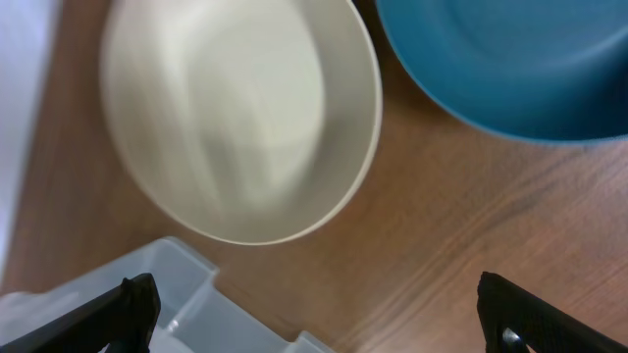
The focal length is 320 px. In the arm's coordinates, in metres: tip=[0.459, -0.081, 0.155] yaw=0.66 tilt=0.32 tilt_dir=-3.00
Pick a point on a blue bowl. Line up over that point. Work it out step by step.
Blue bowl: at (517, 62)
Spot straight below the gripper: (362, 182)
Error right in the picture: about 0.088 m
Error up in the picture: about 0.075 m
Picture right, in the arm's axes = (cos(yaw), sin(yaw)) = (cos(0.66), sin(0.66)) = (0.790, 0.613)
Picture up, in the arm's axes = (-sin(yaw), cos(yaw)) = (-0.613, 0.790)
Move = error right * picture right + error up * picture up = 0.088 * (0.790, 0.613) + 0.075 * (-0.613, 0.790) = (0.024, 0.113) m
Target = tip + move = (0.459, -0.081) + (0.024, 0.113) = (0.483, 0.032) m
Distance to move = sqrt(0.024^2 + 0.113^2) = 0.116 m
Lined up already (within 0.02 m)? 0.116 >= 0.02, so no
